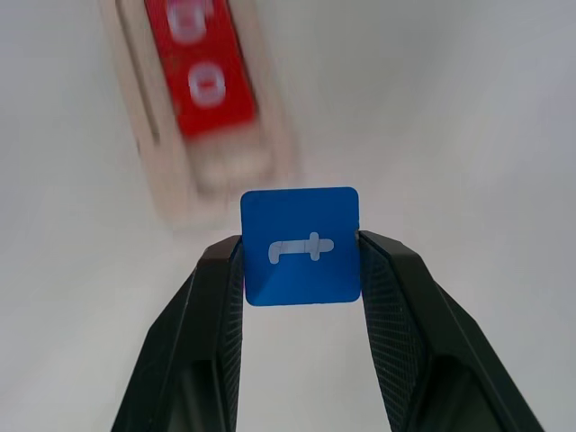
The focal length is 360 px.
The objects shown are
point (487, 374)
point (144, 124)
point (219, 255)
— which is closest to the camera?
point (487, 374)

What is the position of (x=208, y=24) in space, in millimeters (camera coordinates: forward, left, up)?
(151, 32, 82)

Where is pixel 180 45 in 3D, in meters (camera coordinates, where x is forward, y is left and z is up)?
(0.151, 0.044, 0.073)

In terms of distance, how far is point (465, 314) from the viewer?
0.065 meters

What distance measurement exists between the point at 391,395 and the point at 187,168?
116 mm

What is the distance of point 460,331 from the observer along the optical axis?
0.201 ft

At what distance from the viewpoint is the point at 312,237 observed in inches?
3.86

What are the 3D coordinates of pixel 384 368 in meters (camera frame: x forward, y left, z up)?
(0.076, -0.022, -0.033)

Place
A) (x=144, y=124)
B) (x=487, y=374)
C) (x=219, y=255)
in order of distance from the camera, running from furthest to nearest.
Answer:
(x=144, y=124) → (x=219, y=255) → (x=487, y=374)

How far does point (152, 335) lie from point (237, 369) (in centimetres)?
2.1

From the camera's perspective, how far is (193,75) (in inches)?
5.93

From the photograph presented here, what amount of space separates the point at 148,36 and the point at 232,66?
3.8 cm

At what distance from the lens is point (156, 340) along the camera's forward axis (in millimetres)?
62

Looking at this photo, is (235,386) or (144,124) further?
(144,124)

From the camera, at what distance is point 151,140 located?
149 millimetres

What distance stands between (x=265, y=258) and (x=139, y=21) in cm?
12.2

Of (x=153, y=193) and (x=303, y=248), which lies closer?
(x=303, y=248)

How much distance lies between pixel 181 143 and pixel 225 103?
0.084ft

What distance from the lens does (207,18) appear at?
0.151m

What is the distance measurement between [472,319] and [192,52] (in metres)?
0.144

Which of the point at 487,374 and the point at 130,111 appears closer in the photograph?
the point at 487,374

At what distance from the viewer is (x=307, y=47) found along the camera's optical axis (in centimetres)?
15.8

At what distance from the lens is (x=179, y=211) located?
15.2cm
